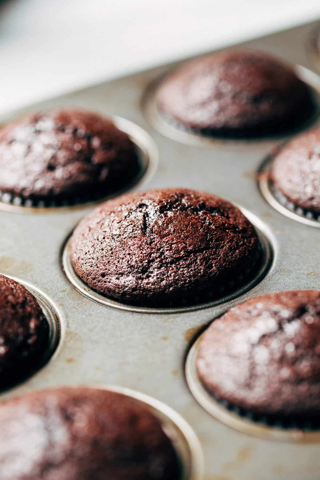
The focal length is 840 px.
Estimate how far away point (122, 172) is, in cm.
35.2
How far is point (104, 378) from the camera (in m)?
0.267
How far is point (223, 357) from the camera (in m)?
0.262
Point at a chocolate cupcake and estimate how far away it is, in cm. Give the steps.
Location: (164, 247)
Endpoints: (70, 250), (259, 244)
Apparent size = sqrt((259 - 70)**2 + (250 - 244)**2) = 189 px
Actual size ~ 6.7 cm
Depth = focal length * actual size / apparent size = 840 * 6.7 / 189 = 29.8 cm
